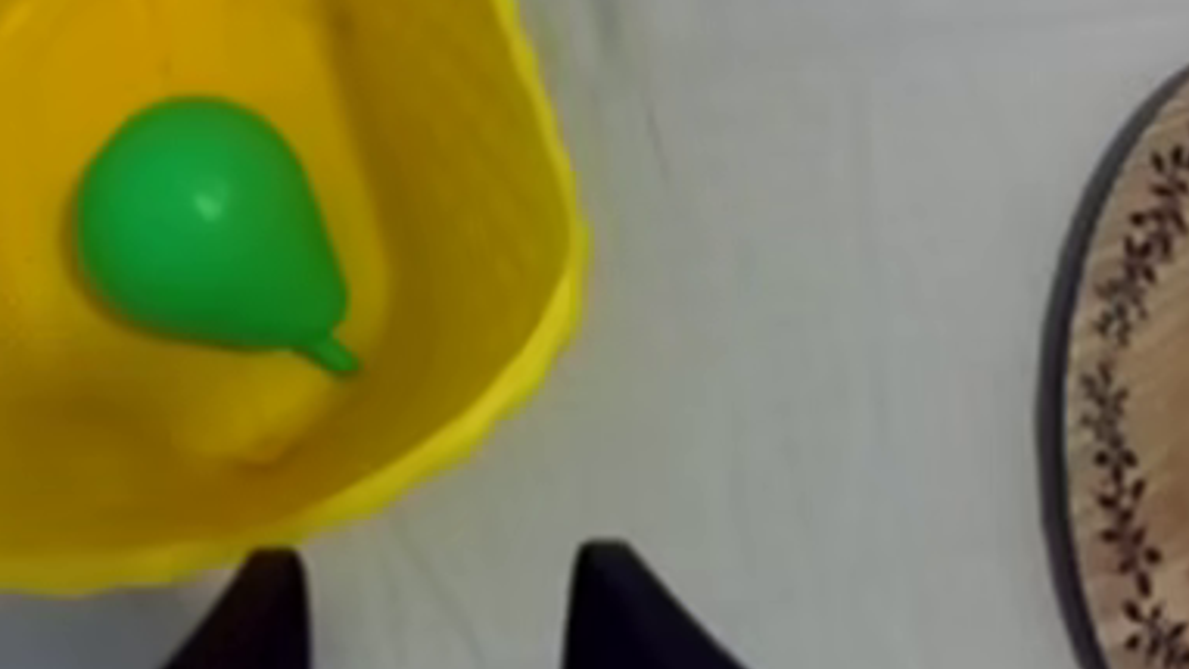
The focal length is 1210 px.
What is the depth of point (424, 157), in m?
0.349
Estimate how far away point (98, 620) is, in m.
0.373
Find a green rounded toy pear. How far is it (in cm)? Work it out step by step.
Location: (197, 225)
Edges: (80, 192), (332, 249)
Size in pixels = sqrt((332 - 80)^2 + (249 - 192)^2) = 258 px
Real size ≈ 7.5 cm
Depth = focal length * real size / size in pixels = 1210 * 7.5 / 258 = 35.2 cm
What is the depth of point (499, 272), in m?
0.303
